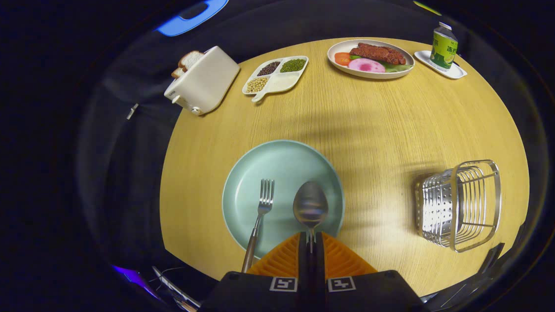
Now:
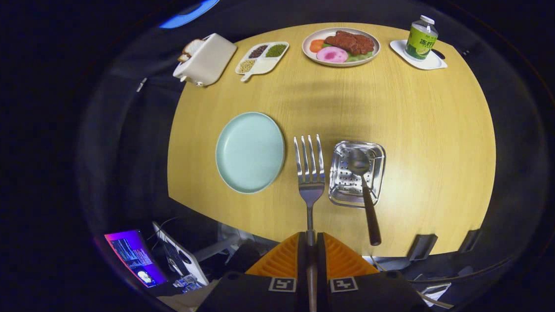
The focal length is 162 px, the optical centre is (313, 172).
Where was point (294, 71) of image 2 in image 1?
[323, 87]
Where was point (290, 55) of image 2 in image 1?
[314, 70]
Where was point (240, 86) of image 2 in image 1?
[250, 110]
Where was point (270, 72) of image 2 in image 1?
[291, 89]
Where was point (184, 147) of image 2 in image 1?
[178, 192]
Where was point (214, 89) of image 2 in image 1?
[215, 118]
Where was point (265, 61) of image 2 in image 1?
[282, 77]
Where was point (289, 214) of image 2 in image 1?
hidden
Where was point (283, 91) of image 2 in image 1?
[316, 111]
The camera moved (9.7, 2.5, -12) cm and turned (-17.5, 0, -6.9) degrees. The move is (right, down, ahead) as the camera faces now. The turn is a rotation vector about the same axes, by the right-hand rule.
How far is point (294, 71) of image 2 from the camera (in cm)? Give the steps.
In image 1: (323, 87)
Lens distortion: too large to triangulate
Depth ≈ 33.2 cm
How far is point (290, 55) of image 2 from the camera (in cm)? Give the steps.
In image 1: (314, 70)
Lens distortion: too large to triangulate
Depth ≈ 33.2 cm
